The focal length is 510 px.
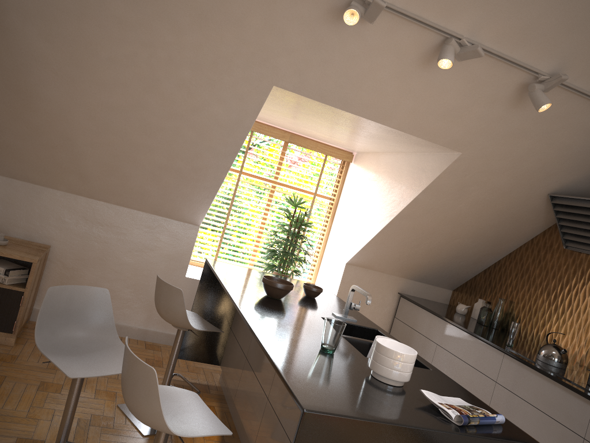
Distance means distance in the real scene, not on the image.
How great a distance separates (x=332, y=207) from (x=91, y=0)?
10.7ft

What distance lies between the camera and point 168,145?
12.0 ft

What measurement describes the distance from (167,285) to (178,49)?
1.39 meters

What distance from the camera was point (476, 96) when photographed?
323 centimetres

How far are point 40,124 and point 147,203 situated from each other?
1047mm

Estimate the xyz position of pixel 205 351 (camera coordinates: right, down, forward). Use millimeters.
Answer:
(-699, 1183, 3985)

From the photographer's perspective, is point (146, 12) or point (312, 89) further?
point (312, 89)

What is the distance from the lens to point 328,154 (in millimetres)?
5343

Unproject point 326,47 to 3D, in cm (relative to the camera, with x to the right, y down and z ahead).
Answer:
(19, -88, 297)

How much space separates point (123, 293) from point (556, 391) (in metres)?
3.33

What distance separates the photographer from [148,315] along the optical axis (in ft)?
14.5

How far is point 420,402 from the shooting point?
201 centimetres

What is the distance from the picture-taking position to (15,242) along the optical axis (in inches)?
153

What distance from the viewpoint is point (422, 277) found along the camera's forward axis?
16.8ft

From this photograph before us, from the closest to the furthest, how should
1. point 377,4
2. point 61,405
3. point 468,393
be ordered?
point 468,393, point 377,4, point 61,405

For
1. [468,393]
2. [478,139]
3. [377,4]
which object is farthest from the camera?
[478,139]

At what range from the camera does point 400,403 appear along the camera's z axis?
1.93 m

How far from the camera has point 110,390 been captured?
11.0ft

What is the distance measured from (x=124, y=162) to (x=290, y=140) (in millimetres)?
1877

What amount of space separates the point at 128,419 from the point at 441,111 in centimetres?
273

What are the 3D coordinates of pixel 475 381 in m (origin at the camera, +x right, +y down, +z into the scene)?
(1.36, 1.37, 3.84)

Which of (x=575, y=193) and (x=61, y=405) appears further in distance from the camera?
(x=575, y=193)

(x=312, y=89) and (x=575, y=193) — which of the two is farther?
(x=575, y=193)
